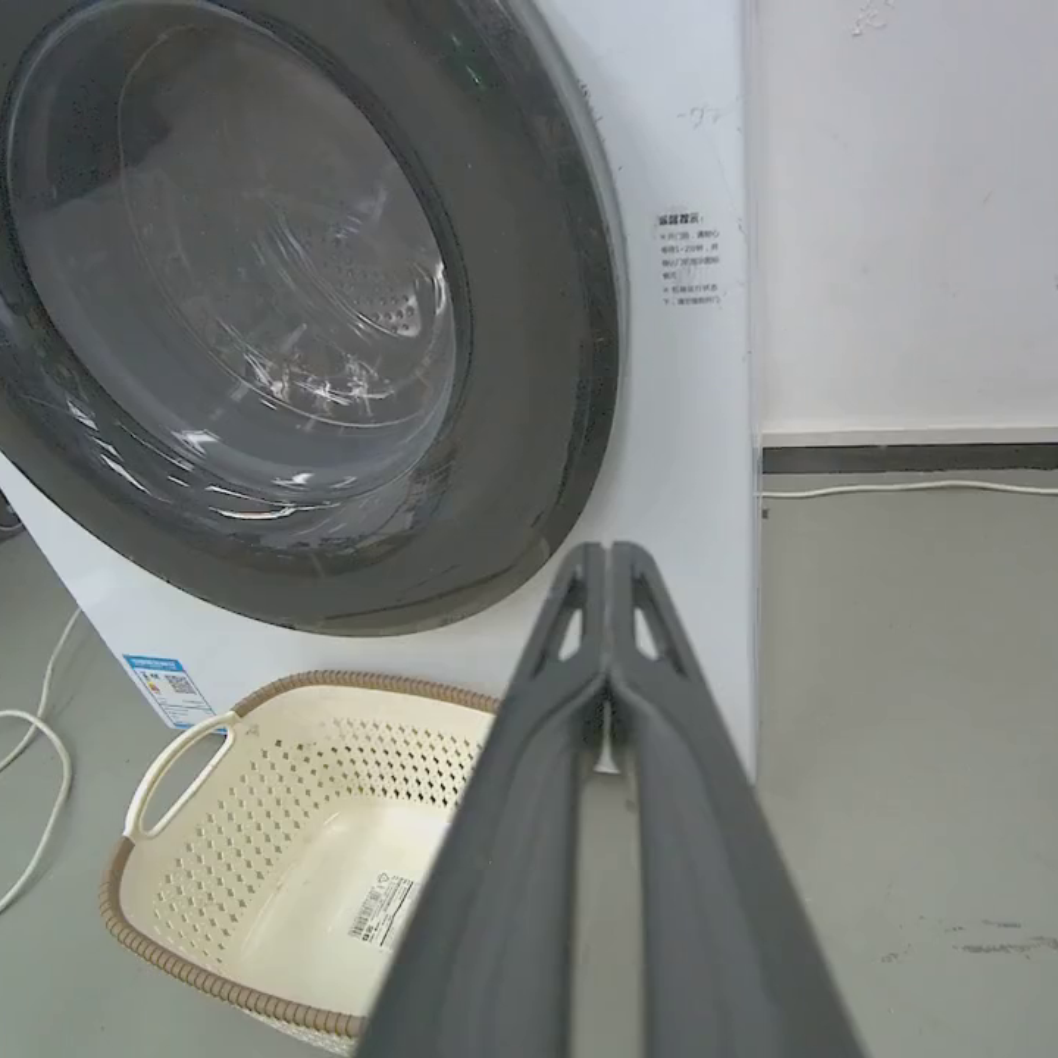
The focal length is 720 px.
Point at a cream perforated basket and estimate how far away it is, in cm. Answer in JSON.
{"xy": [263, 886], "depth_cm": 61.2}
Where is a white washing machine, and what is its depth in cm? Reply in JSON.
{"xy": [303, 247], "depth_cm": 44.4}
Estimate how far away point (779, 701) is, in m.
0.715
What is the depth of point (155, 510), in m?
0.517
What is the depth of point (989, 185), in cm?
77.3
